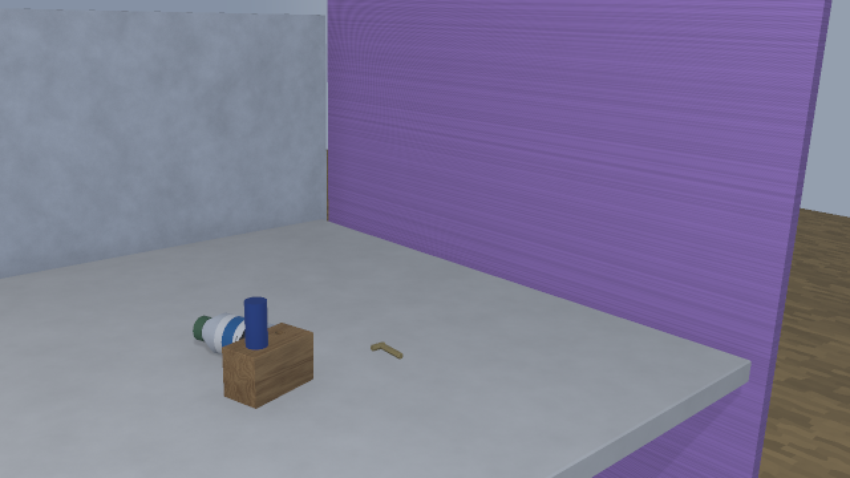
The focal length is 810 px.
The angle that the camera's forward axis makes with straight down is 74°.
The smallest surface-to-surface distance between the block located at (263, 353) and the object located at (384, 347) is 100 mm.
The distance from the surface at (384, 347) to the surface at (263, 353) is 190 mm.
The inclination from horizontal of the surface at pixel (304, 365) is 90°.
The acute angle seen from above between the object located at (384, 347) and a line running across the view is 51°.
